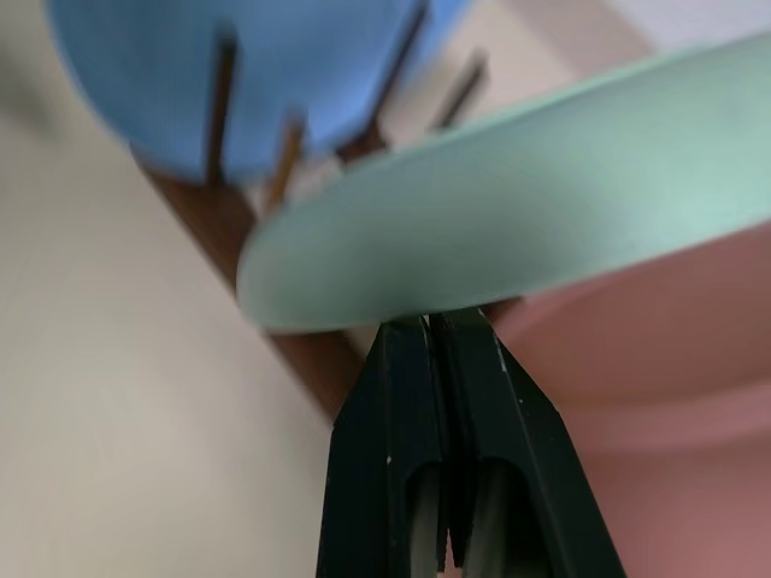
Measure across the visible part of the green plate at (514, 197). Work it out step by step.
Actual span ~ 2.6 cm
Edges: (490, 120), (542, 288)
Span in pixels = sqrt((542 - 490)**2 + (288 - 120)**2) = 176 px
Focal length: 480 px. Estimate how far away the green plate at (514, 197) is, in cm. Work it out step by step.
Depth = focal length * actual span / span in pixels = 480 * 2.6 / 176 = 7.1 cm
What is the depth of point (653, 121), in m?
0.06
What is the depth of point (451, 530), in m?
0.07
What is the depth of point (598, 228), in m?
0.07
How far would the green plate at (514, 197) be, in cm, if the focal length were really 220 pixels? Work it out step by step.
Depth = focal length * actual span / span in pixels = 220 * 2.6 / 176 = 3.2 cm
